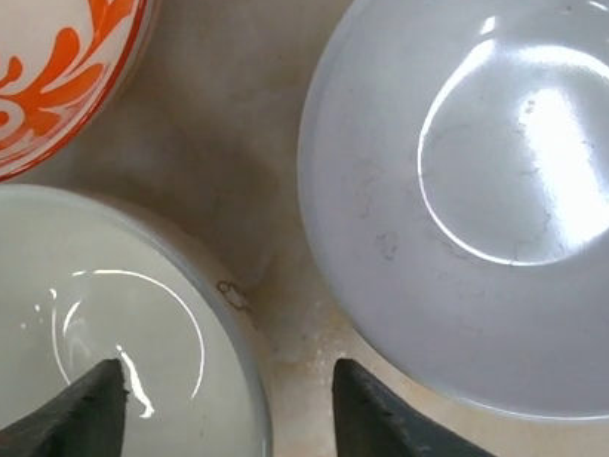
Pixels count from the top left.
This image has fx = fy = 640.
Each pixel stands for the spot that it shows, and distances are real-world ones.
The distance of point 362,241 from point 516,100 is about six centimetres.
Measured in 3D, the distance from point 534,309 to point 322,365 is seven centimetres.
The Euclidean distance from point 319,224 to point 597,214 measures eight centimetres.
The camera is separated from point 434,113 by eighteen centimetres.
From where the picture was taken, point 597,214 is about eighteen centimetres away.
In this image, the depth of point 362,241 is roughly seventeen centimetres.
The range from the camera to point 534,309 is eighteen centimetres.
